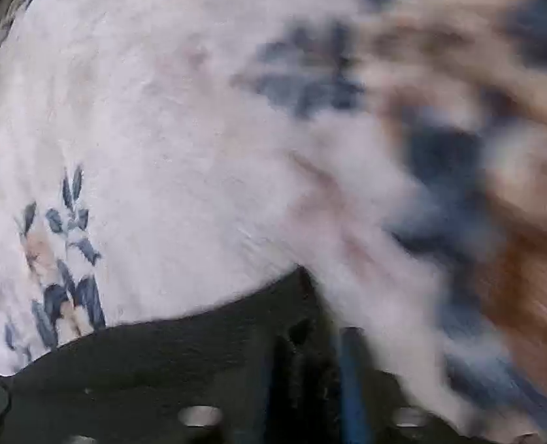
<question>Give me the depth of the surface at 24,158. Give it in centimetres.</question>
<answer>27.0 centimetres</answer>
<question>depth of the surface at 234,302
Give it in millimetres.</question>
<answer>154 millimetres</answer>
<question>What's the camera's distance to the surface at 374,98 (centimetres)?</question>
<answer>12.4 centimetres</answer>
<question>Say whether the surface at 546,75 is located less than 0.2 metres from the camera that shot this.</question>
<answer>yes</answer>
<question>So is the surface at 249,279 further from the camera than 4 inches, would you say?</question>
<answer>yes</answer>
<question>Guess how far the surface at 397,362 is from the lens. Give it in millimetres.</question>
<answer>125 millimetres</answer>
